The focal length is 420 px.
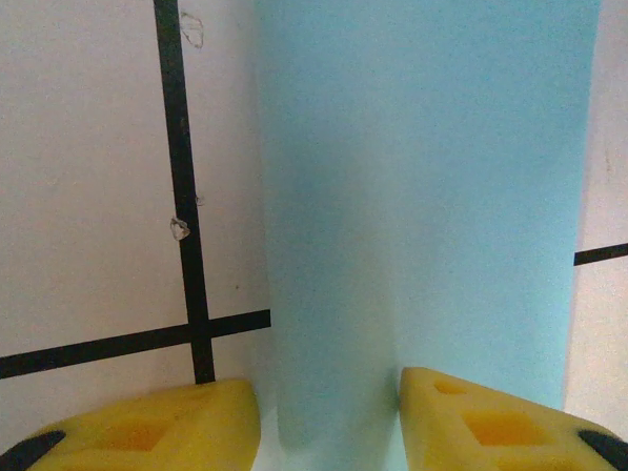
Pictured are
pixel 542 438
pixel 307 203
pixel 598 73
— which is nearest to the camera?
pixel 542 438

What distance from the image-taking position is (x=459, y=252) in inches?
3.92

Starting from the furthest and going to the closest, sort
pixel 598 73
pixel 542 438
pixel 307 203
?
pixel 598 73, pixel 307 203, pixel 542 438

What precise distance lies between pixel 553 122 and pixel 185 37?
88 millimetres

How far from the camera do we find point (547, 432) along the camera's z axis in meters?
0.063

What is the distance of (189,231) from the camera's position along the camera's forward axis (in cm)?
7.6

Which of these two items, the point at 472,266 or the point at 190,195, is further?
the point at 472,266

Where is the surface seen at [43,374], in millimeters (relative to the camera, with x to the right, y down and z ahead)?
(-47, 24, 72)

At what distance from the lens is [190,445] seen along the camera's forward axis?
0.063m

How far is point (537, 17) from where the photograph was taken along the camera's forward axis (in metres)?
0.095

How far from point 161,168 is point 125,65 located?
1.7 cm

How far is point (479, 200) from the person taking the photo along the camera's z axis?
0.099 metres

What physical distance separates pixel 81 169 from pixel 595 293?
0.135 meters

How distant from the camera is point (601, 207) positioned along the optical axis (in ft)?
0.377

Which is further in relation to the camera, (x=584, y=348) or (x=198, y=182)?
(x=584, y=348)

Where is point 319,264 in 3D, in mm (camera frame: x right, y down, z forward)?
(1, 6, 86)

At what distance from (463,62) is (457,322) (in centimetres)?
6.1

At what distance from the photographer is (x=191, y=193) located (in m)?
0.075

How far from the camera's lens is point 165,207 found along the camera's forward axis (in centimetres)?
7.4

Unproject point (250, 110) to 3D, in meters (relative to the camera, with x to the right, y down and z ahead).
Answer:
(-0.012, -0.023, 0.076)

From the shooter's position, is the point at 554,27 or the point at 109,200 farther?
the point at 554,27

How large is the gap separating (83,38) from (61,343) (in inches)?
2.01

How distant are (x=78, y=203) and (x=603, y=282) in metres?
0.136
